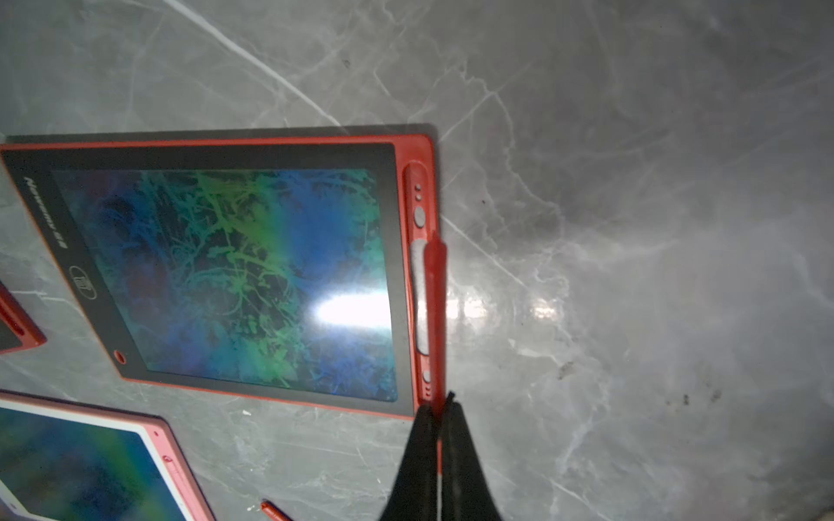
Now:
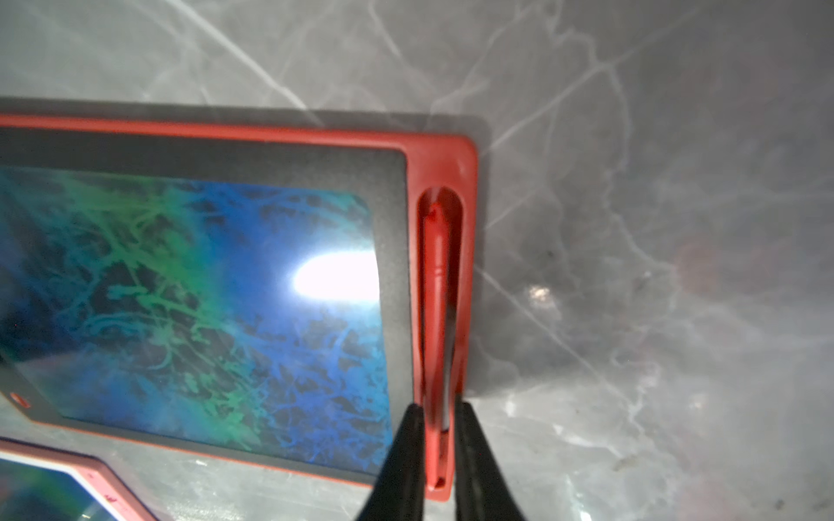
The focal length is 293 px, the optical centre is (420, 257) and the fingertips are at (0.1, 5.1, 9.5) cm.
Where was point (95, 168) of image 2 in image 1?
[219, 167]
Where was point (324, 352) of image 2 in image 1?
[347, 286]
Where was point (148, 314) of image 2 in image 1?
[231, 267]
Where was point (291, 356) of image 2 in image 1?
[324, 292]
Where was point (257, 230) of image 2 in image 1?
[309, 198]
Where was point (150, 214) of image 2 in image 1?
[246, 194]
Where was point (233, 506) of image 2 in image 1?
[267, 460]
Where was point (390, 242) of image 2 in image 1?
[388, 199]
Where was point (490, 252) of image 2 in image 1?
[447, 204]
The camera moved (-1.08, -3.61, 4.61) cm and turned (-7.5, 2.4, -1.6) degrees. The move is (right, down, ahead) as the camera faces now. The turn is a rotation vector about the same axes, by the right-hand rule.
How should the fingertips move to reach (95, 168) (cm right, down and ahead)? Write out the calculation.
In image 1: (219, 167)
Lens distortion: small
With the camera's turn undone = (219, 167) rotated by (7.5, -2.4, 1.6) degrees = (192, 113)
Parallax in x = 192 - 95 = 97 px
Pixels from centre = 192 - 420 = -228 px
Depth = (focal length · move right - pixels from centre · move ahead) / parallax = (293 · (-1.08) - (-228) · 4.61) / 97 = (-316.44 - (-1051.08)) / 97 = 734.64 / 97 = 7.6 cm
Right of the camera = (x - centre x) · depth / focal length = (95 - 420) · 7.6 / 293 = -8.4 cm
Down from the camera = (y - centre y) · depth / focal length = (168 - 257) · 7.6 / 293 = -2.3 cm
Offset = (right, down, depth) - fingertips = (-8.4, -2.3, 7.6) - (0.1, 5.1, 9.5) = (-8.5, -7.4, -1.9) cm
Between the fingers? no
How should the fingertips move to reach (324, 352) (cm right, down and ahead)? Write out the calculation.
In image 1: (347, 286)
Lens distortion: small
With the camera's turn undone = (347, 286) rotated by (7.5, -2.4, 1.6) degrees = (334, 245)
Parallax in y = 245 - 352 = -107 px
Pixels from centre = 245 - 257 = -12 px
Depth = (focal length · move down - pixels from centre · move ahead) / parallax = (293 · (-3.61) - (-12) · 4.61) / (-107) = (-1057.73 - (-55.32)) / (-107) = -1002.41 / (-107) = 9.4 cm
Right of the camera ≈ -3.1 cm
Down from the camera ≈ 2.8 cm
Offset = (right, down, depth) - fingertips = (-3.1, 2.8, 9.4) - (0.1, 5.1, 9.5) = (-3.2, -2.3, -0.1) cm
Between the fingers? no
